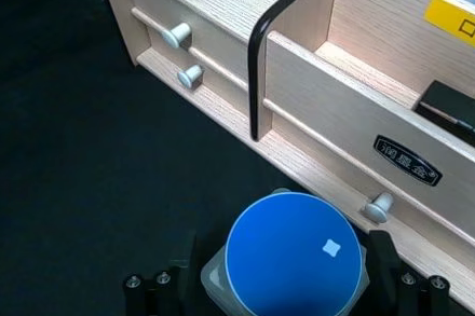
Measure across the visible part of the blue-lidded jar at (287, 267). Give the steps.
Actual span ≈ 5.4 cm
Endpoints: (230, 229), (350, 310)
Span in the image = √((350 - 230)² + (310 - 229)²) = 145 px
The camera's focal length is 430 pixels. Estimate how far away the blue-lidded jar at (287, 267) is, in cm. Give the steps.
Depth = focal length × actual span / span in the image = 430 × 5.4 / 145 = 16.0 cm
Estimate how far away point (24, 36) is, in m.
0.314
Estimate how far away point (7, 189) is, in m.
0.239
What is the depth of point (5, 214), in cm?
23.0
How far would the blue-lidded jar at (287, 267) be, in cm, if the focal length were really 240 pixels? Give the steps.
Depth = focal length × actual span / span in the image = 240 × 5.4 / 145 = 8.9 cm
